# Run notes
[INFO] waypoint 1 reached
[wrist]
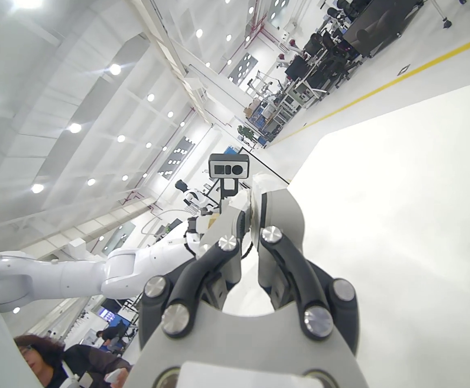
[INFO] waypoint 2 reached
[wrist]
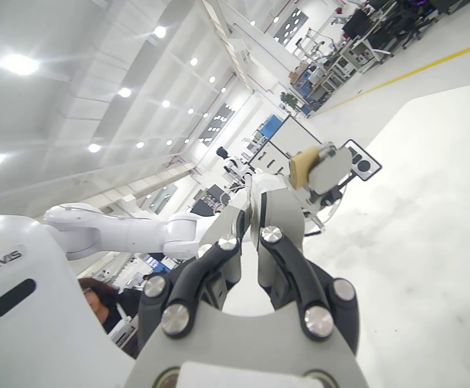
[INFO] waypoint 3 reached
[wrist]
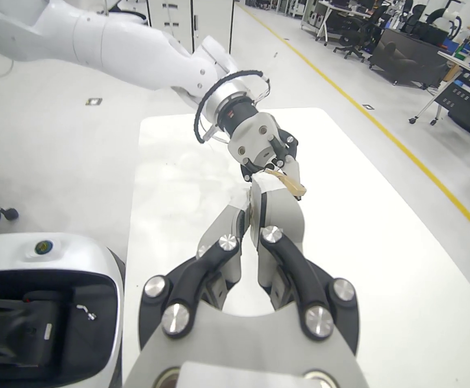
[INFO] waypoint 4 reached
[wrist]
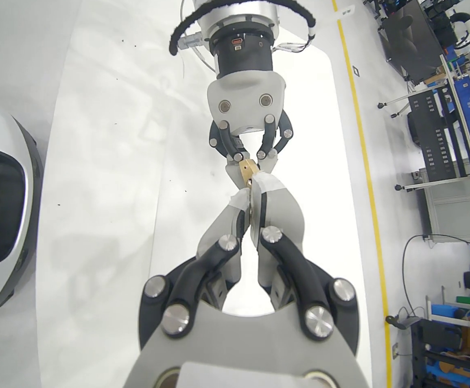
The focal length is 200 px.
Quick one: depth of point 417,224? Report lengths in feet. 7.6 feet
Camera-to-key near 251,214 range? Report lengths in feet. 0.4 feet
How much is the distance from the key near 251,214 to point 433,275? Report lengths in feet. 11.9 feet
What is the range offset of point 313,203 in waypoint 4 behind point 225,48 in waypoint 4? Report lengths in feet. 0.8 feet
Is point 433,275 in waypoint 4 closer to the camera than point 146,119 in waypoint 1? Yes
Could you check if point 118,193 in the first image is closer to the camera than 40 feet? Yes
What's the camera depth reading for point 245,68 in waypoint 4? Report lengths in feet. 0.6 feet
